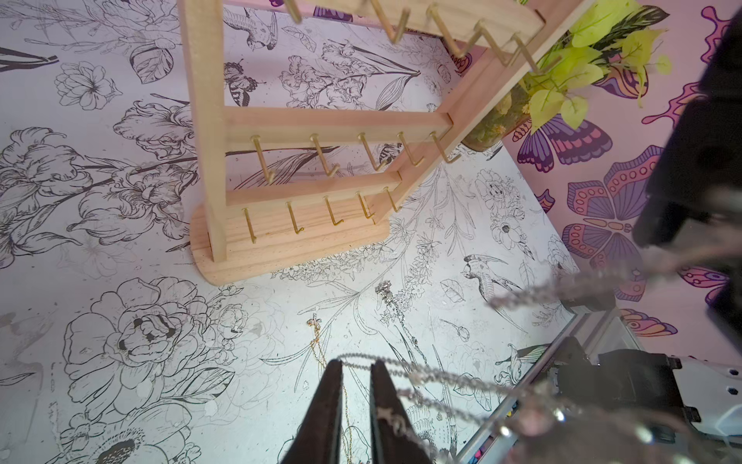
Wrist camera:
Q1. How far away from the fingertips is the stand at (321, 124) in centimetres? Roughly is fine. Return JSON.
A1. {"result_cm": 14}

